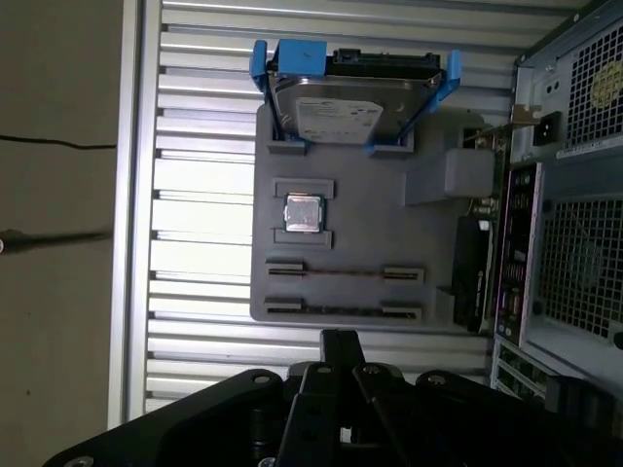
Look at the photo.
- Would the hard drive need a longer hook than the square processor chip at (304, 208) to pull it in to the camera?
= no
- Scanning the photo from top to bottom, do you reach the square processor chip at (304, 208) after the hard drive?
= yes
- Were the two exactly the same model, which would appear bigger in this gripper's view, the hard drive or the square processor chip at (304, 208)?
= the hard drive
